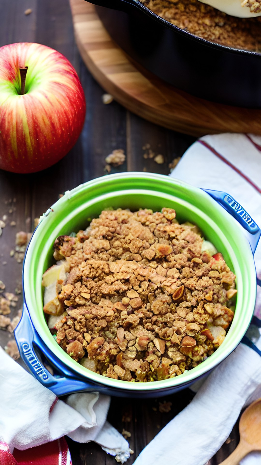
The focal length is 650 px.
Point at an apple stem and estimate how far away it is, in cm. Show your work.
Position in the image: (23, 78)
Opposite edges: (22, 95), (25, 66)
Size in the image = sqrt((25 - 22)^2 + (95 - 66)^2) = 29 px
Real size ≈ 1.8 cm
Distance = focal length * real size / size in the image = 650 * 1.8 / 29 = 40.3 cm
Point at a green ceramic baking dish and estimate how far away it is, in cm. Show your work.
Position in the image: (134, 200)
Opposite edges: (21, 353), (234, 200)
Size in the image = sqrt((234 - 21)^2 + (353 - 200)^2) = 262 px
Real size ≈ 15.9 cm
Distance = focal length * real size / size in the image = 650 * 15.9 / 262 = 39.4 cm
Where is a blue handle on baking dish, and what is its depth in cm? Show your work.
Position in the image: (37, 364)
Opposite edges: (15, 329), (104, 393)
Size in the image = sqrt((104 - 15)^2 + (393 - 329)^2) = 110 px
Real size ≈ 6.2 cm
Distance = focal length * real size / size in the image = 650 * 6.2 / 110 = 36.6 cm
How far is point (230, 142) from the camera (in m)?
0.449
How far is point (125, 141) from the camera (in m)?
0.468
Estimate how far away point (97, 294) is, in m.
0.381
